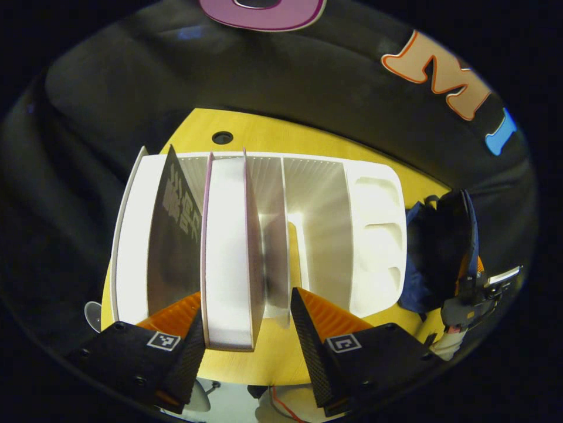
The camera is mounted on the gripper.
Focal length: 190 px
### If you measured straight from the surface at (x=97, y=237) to the thick pink-edged book at (x=227, y=252) with a ruler, what would you get (m)?
0.717

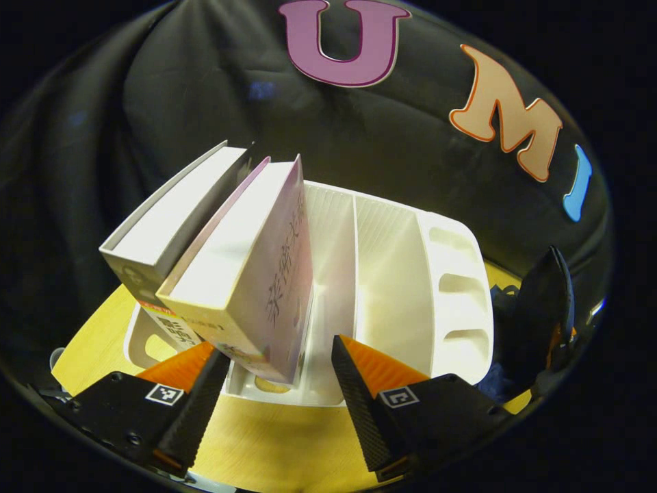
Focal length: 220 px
### If you measured straight from the grey-covered book at (x=169, y=225) to the white bookshelf at (x=395, y=274) with a ruler, what would you get (m)?
0.261

